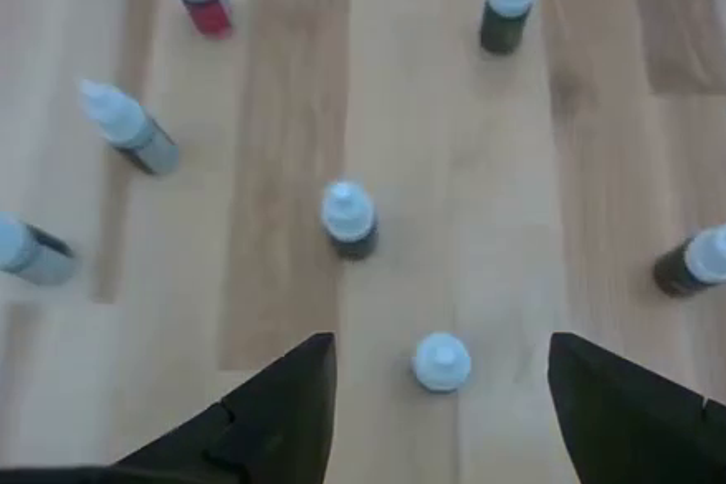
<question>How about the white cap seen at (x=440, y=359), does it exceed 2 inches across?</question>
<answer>no</answer>
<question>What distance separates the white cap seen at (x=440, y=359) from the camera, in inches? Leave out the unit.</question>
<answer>7.2</answer>
